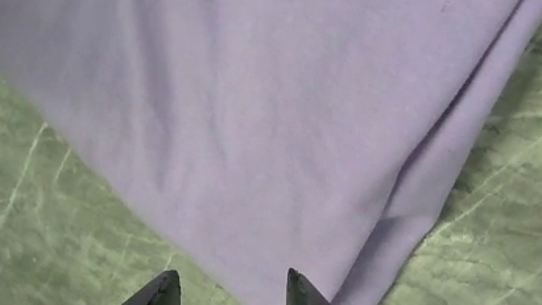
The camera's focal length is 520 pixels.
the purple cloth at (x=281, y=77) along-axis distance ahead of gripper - 0.09 metres.
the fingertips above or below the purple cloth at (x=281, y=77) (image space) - Below.
